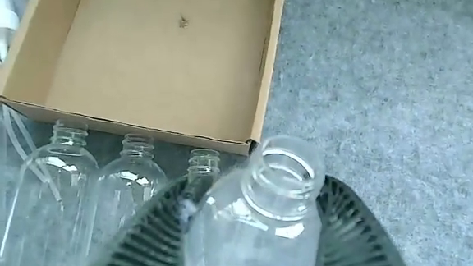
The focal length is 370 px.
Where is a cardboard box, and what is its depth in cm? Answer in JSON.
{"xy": [146, 35], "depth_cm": 27.3}
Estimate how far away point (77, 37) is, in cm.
26.7
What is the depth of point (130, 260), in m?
0.08
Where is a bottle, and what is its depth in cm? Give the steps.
Position in the image: (43, 243)
Edge pixels: (10, 209), (88, 222)
Span in pixels = sqrt((88 - 10)^2 + (222 - 209)^2) = 79 px
True span ≈ 4.8 cm
Distance from the camera = focal length * true span / span in pixels = 370 * 4.8 / 79 = 22.5 cm
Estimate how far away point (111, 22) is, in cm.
27.3
